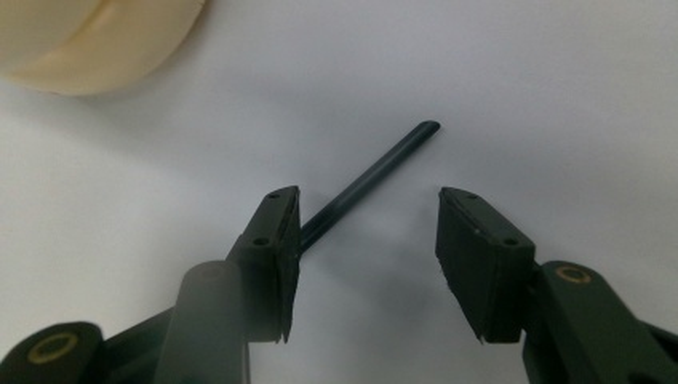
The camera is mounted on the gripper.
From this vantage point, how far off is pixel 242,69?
11.5 cm.
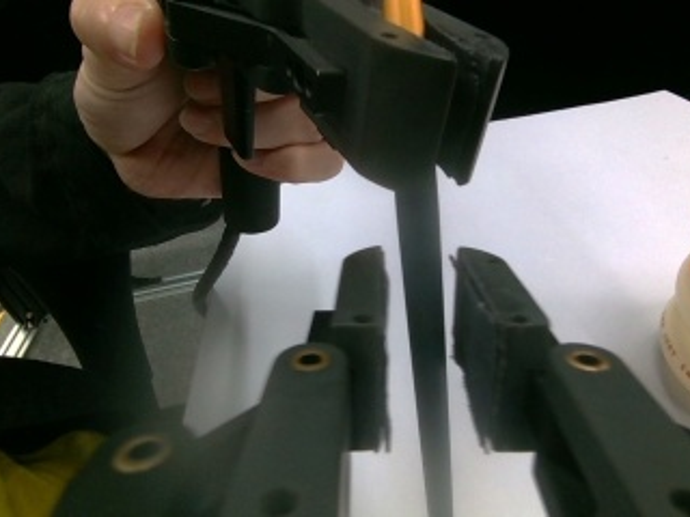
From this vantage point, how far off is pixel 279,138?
16.2 cm.
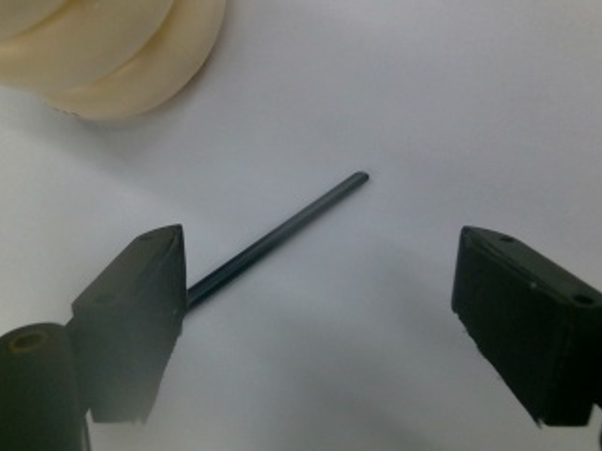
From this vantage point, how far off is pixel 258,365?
15.9 cm.
